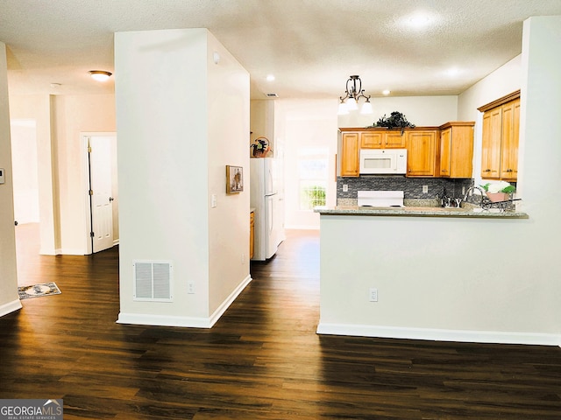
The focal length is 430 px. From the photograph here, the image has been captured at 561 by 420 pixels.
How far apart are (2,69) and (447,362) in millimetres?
4864

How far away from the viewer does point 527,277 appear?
3.61 meters

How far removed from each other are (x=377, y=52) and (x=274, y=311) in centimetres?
293

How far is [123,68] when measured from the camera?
394 cm

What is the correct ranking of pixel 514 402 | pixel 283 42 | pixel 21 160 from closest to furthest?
pixel 514 402 → pixel 283 42 → pixel 21 160

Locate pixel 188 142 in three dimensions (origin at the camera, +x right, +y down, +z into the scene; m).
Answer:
(-0.83, -0.61, 3.90)

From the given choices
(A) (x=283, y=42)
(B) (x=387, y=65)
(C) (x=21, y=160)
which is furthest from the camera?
(C) (x=21, y=160)

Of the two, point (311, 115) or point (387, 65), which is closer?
point (387, 65)

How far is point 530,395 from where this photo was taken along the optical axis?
2742mm

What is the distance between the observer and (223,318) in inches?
167

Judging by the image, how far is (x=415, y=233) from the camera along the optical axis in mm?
3705

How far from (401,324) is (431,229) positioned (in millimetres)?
866

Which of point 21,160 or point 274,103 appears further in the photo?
point 21,160

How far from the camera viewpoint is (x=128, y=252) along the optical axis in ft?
13.4

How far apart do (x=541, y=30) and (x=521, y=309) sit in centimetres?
231

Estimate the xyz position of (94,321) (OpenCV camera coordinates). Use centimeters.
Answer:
(-178, 107, 413)

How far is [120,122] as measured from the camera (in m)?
3.97

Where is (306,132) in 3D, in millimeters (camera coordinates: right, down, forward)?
(651, -1954, 10891)

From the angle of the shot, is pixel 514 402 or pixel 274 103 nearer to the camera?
pixel 514 402

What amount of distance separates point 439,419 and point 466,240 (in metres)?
1.65

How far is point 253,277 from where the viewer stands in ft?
19.5

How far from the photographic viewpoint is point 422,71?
5.41 meters

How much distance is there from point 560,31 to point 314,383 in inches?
133
